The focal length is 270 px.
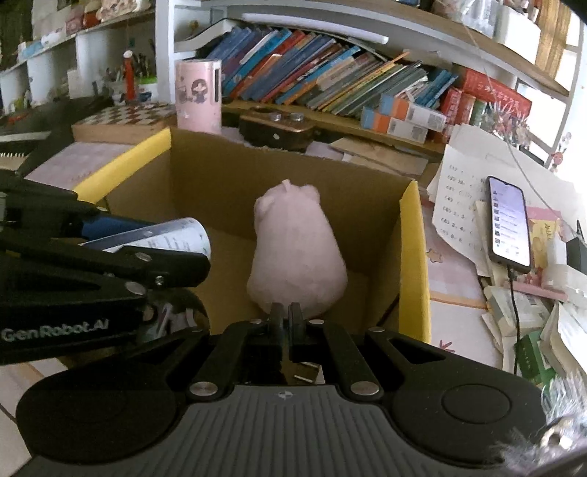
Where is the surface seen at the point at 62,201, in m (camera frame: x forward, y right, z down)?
(0.108, -0.114, -0.022)

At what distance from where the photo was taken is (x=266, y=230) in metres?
0.200

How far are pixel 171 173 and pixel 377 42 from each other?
1.615ft

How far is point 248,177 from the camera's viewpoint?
0.797 ft

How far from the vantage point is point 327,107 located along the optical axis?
565mm

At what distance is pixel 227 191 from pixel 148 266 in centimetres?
17.6

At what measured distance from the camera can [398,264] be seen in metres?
0.172

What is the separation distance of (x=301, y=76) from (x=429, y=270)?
0.486m

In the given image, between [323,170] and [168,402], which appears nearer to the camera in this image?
[168,402]

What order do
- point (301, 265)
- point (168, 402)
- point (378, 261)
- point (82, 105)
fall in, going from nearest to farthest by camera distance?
1. point (168, 402)
2. point (301, 265)
3. point (378, 261)
4. point (82, 105)

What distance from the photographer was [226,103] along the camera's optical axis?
57.0cm

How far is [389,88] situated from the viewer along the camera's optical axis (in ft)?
1.625

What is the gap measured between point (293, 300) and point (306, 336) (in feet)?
0.332

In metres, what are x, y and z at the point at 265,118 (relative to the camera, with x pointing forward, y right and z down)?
(0.454, -0.031, -0.223)

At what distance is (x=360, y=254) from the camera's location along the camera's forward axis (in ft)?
0.834

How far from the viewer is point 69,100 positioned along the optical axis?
1.993 ft

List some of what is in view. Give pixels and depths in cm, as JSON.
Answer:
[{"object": "pink plush pig", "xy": [297, 257], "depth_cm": 19.0}, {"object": "box", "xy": [413, 257], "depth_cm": 14.4}]

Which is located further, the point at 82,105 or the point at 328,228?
the point at 82,105
